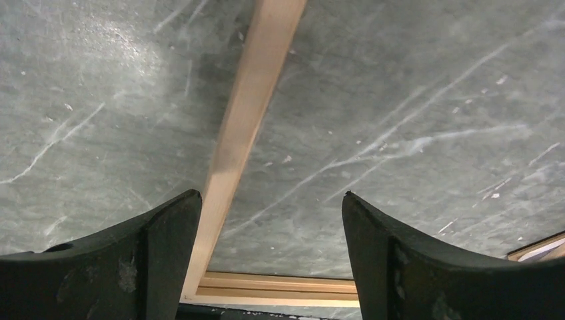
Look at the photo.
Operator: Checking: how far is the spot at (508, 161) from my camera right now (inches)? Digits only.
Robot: 9.1
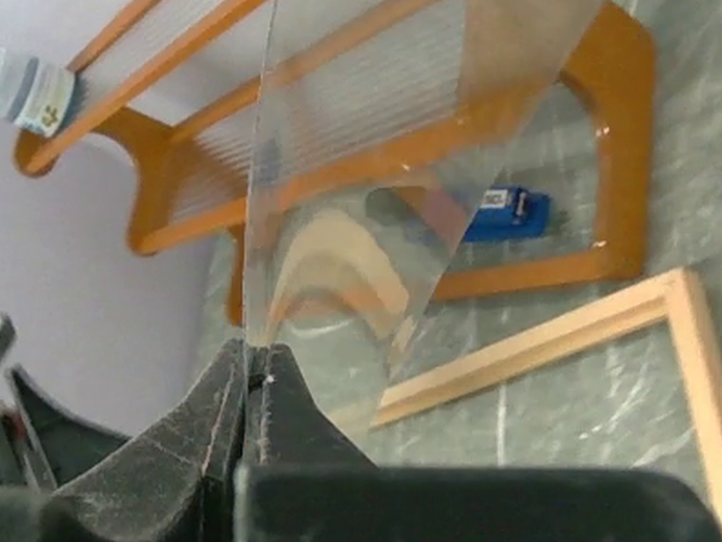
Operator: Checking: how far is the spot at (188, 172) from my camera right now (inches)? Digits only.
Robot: 31.1
